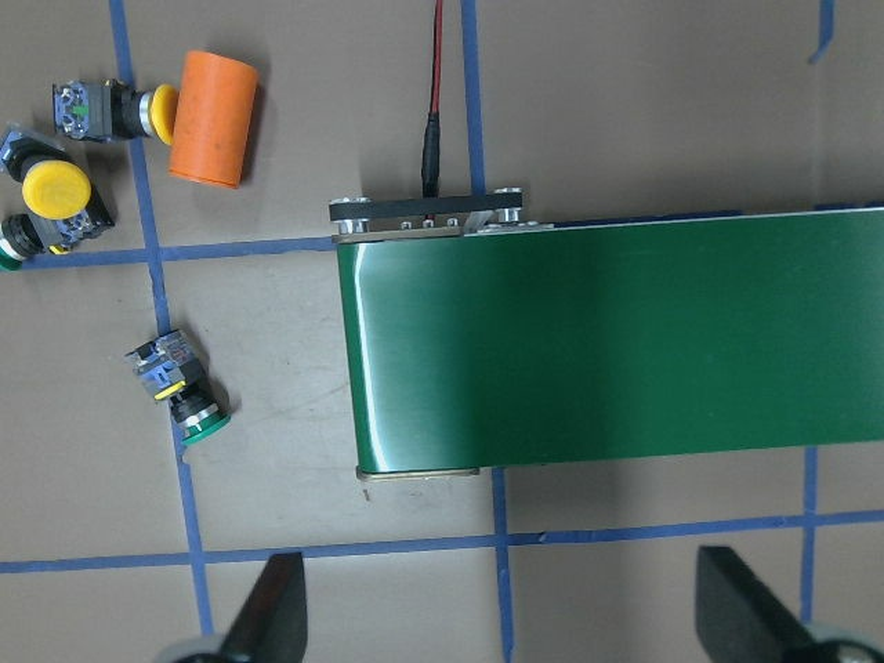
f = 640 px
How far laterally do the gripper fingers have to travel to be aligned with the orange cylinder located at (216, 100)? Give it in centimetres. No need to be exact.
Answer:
left by 16 cm
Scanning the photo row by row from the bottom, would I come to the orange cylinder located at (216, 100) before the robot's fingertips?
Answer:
no
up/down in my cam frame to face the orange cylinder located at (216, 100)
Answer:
up
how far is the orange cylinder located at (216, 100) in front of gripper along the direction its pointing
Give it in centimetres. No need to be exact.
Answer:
27 cm
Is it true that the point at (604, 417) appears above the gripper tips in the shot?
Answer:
yes
